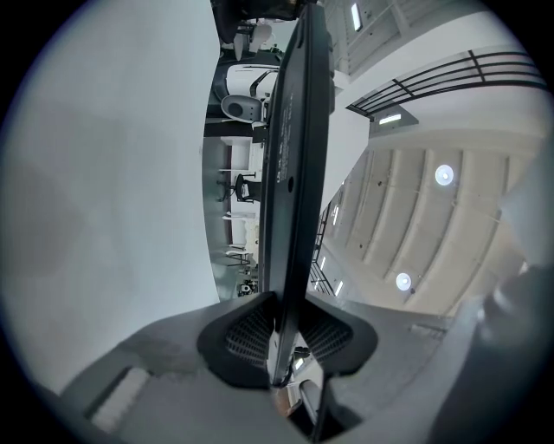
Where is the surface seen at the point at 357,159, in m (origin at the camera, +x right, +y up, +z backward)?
(2.054, 1.809, -3.004)

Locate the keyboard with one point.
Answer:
(294, 130)

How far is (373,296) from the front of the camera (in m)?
4.37

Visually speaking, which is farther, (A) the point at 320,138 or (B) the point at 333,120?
(B) the point at 333,120

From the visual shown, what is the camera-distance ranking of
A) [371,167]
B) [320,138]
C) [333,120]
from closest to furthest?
[320,138]
[333,120]
[371,167]

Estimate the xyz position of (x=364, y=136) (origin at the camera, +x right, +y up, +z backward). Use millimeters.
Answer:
(2287, 2441, -2779)

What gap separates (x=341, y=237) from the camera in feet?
24.80

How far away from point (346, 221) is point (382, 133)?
4.88 m

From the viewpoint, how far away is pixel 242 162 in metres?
2.79

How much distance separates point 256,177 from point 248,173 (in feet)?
0.86

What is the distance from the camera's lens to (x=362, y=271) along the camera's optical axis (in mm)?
5451

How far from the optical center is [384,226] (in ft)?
15.95

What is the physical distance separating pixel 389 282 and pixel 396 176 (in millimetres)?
4408

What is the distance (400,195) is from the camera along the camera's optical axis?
4.08 metres

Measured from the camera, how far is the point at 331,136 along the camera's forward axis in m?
2.71

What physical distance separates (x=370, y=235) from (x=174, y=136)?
700.6cm

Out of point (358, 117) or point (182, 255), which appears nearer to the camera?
point (182, 255)

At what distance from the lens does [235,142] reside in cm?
243.8
